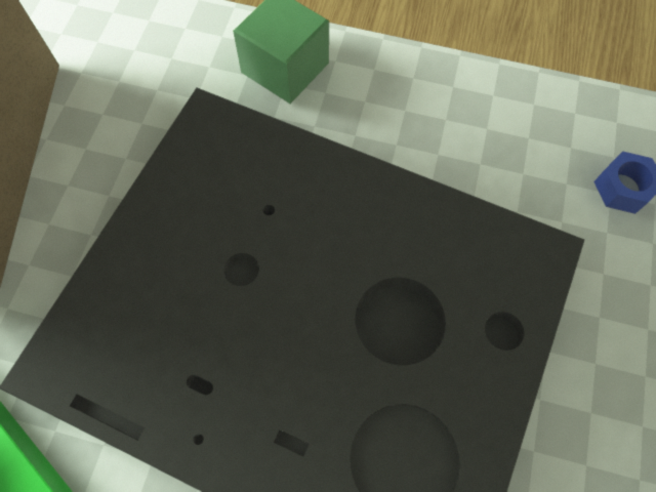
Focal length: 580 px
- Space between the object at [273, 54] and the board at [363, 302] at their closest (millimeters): 21
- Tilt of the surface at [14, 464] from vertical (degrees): 90
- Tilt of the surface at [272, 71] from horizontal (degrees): 90
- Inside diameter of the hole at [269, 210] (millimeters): 6
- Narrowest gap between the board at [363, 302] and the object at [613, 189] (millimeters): 34
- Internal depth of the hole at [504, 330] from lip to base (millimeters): 9
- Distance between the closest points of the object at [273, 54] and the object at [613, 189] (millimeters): 155
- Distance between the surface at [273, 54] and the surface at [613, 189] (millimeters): 179
